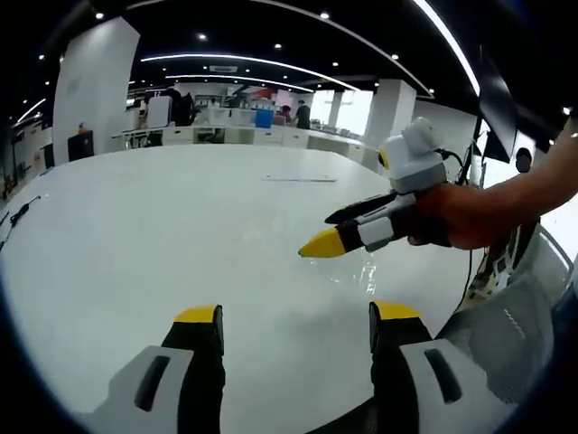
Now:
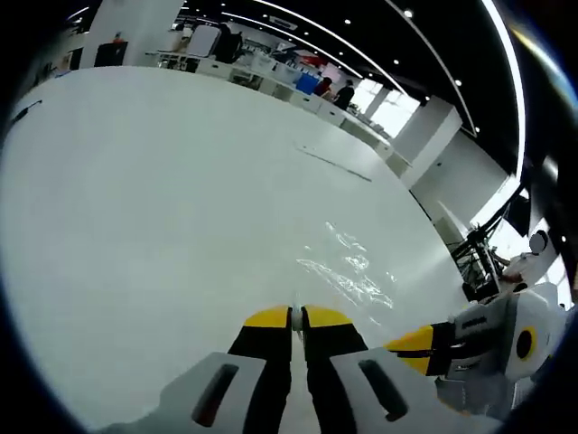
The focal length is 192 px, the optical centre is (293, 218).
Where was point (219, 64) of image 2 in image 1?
[180, 129]
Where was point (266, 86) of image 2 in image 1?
[230, 134]
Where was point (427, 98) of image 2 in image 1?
[376, 84]
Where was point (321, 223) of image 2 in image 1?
[289, 225]
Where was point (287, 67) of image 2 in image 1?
[241, 110]
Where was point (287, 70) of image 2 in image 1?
[242, 113]
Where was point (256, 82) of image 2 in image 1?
[219, 134]
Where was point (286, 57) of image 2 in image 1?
[238, 100]
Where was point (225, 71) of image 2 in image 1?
[188, 134]
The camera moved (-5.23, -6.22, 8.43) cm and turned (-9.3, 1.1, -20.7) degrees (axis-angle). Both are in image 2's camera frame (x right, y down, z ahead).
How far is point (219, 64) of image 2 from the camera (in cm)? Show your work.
In image 1: (180, 129)
Lens distortion: too large to triangulate
Depth by eye ≈ 135.3 cm
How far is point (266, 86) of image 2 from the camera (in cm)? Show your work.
In image 1: (230, 134)
Lens distortion: too large to triangulate
Depth by eye ≈ 261.7 cm
